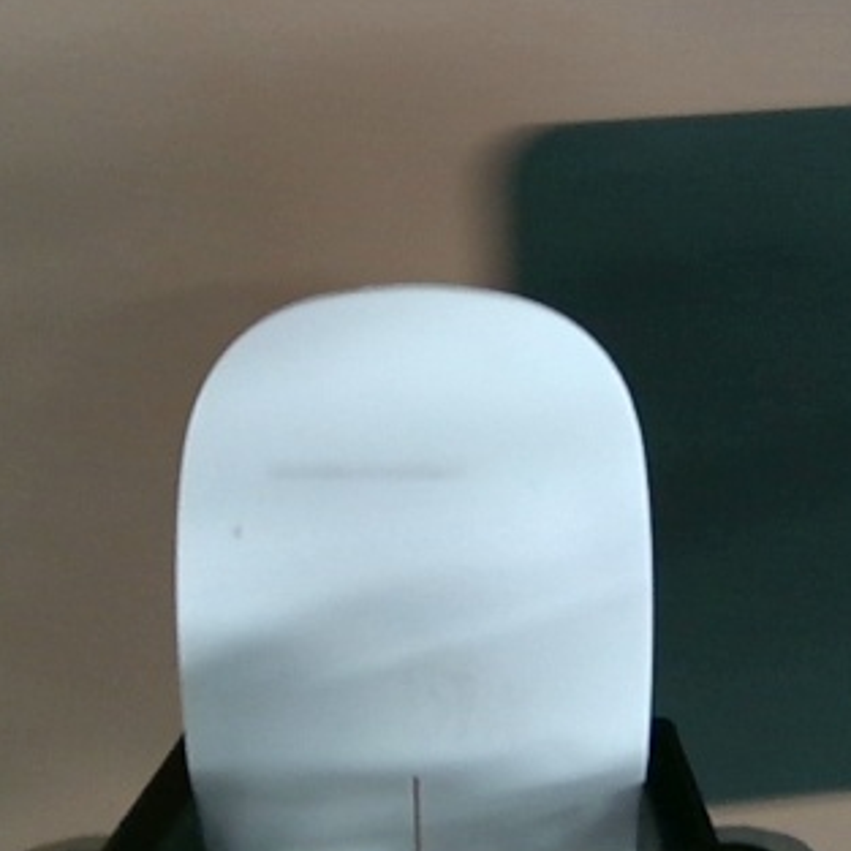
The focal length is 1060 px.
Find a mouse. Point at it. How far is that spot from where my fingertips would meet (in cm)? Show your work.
Where the fingertips would meet: at (431, 769), depth ~ 16.4 cm
Mouse: at (414, 528), depth ~ 13.0 cm
Forward = object depth - fingertip depth = 13.0 - 16.4 = -3.4 cm
Right of the fingertips ~ 0.0 cm
Down from the fingertips ~ -4.3 cm
Distance = sqrt(forward**2 + right**2 + down**2) = sqrt((-3.4)**2 + 0.0**2 + (-4.3)**2) = 5.5 cm
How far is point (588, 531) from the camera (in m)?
0.13
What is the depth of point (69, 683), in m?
0.23
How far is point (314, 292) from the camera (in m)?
0.20
